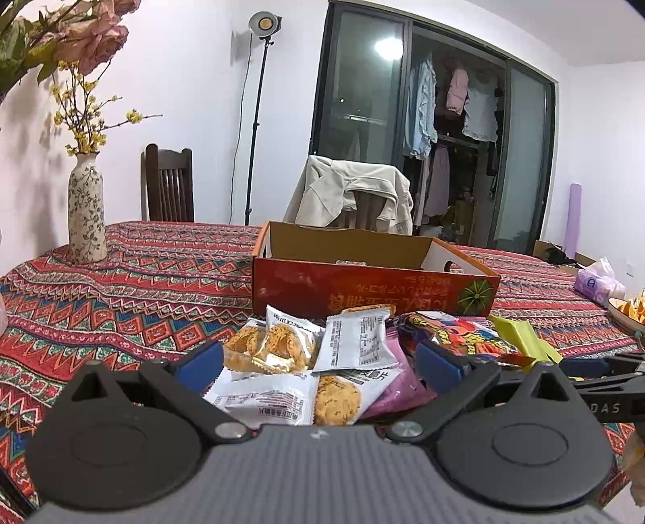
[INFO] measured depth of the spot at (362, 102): 80 inches.
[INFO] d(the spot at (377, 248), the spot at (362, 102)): 76 inches.
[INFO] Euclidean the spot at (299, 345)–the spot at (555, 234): 129 inches.
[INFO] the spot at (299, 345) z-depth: 10 inches.
